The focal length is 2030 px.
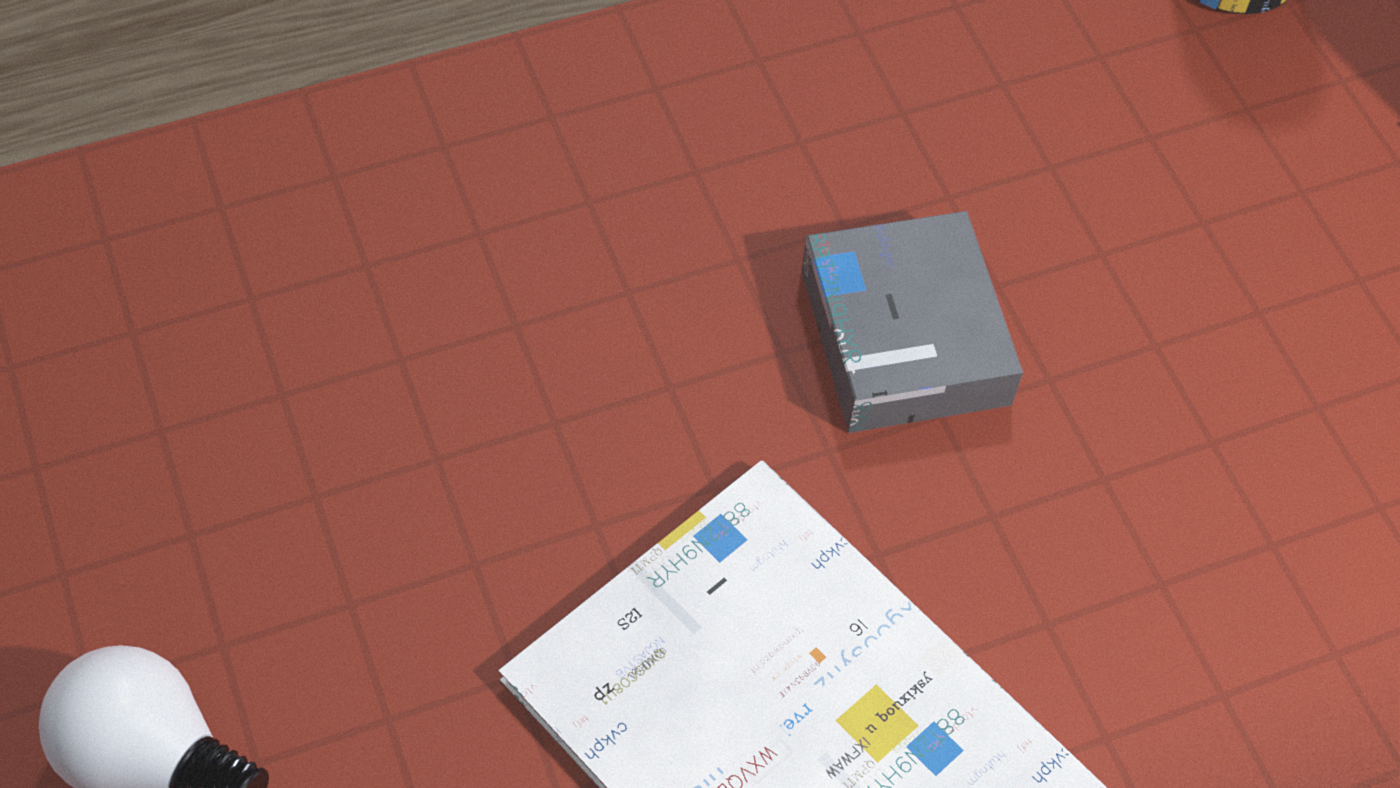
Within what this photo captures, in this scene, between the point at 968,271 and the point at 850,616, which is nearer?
the point at 850,616

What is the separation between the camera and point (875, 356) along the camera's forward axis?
2.732ft

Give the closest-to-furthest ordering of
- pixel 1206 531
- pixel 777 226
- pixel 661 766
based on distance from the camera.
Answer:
pixel 661 766 < pixel 1206 531 < pixel 777 226

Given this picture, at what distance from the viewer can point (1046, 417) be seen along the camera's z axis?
2.799 ft

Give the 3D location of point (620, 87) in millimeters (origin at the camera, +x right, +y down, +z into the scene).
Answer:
(-37, -141, 936)

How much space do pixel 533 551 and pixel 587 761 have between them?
0.096 m

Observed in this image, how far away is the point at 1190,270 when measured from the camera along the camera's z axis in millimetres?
895

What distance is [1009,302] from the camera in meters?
0.883

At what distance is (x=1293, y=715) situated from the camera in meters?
0.788

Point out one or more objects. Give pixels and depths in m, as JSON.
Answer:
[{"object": "bulb", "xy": [134, 727], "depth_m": 0.714}]

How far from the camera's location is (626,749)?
759mm

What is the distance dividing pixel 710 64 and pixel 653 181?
7.3 centimetres

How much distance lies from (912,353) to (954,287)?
3.9cm

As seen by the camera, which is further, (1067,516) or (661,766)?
(1067,516)

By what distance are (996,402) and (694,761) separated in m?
0.205

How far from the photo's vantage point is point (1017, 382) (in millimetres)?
838

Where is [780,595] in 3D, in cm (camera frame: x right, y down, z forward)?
(3.2, 7.9, 79.5)

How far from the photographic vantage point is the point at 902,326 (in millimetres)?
841
